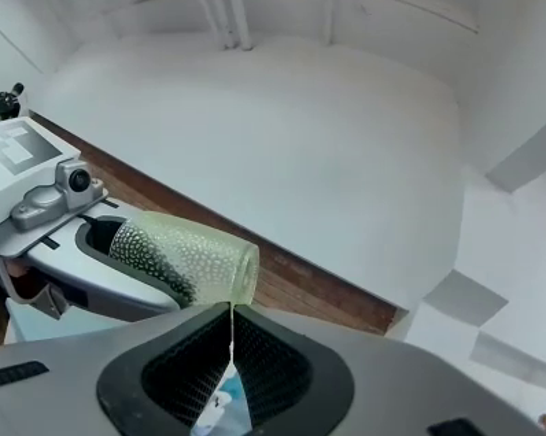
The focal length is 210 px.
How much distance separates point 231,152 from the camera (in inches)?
47.28

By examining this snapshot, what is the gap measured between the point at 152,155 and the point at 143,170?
0.423 ft

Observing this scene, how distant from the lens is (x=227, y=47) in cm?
150.7

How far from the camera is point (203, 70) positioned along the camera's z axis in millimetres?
1448

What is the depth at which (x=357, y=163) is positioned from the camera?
1.130m

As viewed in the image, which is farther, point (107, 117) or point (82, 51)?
point (82, 51)

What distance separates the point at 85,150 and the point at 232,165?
170.8 centimetres

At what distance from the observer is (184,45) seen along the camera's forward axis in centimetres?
160.7

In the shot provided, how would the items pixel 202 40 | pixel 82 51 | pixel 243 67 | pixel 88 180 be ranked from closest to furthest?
pixel 88 180 < pixel 243 67 < pixel 202 40 < pixel 82 51

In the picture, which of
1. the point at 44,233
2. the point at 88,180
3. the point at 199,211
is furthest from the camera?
the point at 199,211

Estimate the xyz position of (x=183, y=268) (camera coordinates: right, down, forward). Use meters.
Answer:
(-0.053, 0.031, 0.115)

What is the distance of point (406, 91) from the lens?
1.247 metres

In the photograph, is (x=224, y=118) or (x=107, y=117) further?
(x=107, y=117)

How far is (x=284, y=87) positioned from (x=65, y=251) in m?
1.567

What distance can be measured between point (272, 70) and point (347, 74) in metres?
0.560

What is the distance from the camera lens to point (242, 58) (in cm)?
144.9

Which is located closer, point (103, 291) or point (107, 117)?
point (103, 291)

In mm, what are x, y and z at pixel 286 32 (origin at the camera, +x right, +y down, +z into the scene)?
(193, -1648, 1483)

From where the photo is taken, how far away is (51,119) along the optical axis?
5.265ft

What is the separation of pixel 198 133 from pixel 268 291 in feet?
3.573

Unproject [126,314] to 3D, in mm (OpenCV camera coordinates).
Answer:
(-75, 54, 89)

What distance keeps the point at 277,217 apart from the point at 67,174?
99.5cm

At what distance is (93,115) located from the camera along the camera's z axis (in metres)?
1.470
